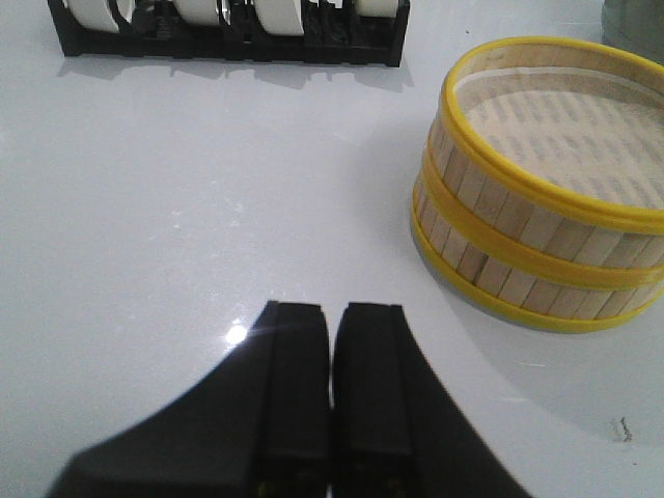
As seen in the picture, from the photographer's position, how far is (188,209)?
0.45 metres

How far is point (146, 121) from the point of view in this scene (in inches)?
20.80

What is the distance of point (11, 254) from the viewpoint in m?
0.40

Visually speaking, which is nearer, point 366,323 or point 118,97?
point 366,323

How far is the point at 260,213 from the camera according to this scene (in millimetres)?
451

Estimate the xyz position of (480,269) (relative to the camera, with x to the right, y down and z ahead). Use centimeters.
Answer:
(11.0, 3.2, 38.0)

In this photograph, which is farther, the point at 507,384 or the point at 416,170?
the point at 416,170

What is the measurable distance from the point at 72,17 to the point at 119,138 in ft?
0.62

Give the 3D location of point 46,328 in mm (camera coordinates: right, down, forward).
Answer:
(-200, 71, 358)

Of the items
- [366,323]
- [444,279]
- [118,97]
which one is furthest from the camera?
[118,97]

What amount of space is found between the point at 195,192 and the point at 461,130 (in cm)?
24.5

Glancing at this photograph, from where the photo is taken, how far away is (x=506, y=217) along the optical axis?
0.34m

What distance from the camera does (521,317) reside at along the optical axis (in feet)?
1.27

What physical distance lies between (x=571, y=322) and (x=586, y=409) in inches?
2.42

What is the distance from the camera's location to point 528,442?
33.0 centimetres

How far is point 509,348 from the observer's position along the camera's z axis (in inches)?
14.83

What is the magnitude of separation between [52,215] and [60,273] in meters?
0.07

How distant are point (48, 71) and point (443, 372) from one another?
533 millimetres

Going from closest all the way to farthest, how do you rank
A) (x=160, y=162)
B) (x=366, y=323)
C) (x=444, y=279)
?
(x=366, y=323) < (x=444, y=279) < (x=160, y=162)

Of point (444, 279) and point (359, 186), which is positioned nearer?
point (444, 279)

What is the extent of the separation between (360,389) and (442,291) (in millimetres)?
335

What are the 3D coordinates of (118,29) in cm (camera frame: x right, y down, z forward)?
(-24.7, -22.6, 59.1)

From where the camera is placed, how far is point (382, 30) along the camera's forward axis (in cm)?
63.4
